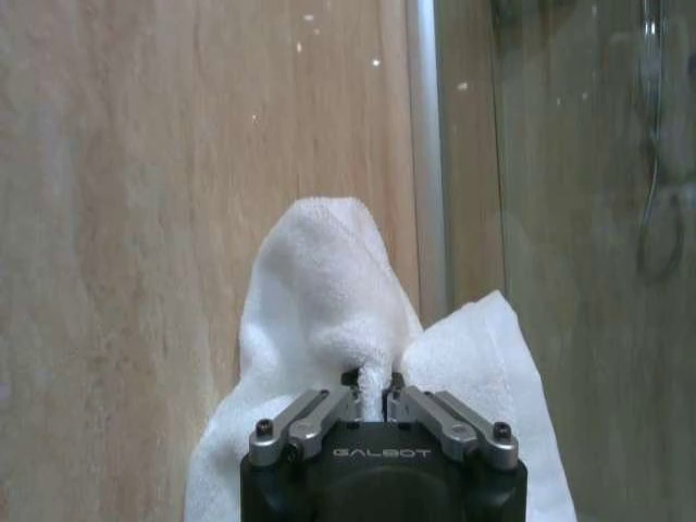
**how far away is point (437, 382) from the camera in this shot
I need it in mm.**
199 millimeters

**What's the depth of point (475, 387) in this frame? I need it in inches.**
7.8 inches

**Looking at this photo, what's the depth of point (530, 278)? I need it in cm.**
48.3 centimeters

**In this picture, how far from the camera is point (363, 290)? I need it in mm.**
200 millimeters

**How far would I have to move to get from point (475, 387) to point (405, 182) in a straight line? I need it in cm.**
32.9 centimeters

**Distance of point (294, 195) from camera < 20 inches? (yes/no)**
yes

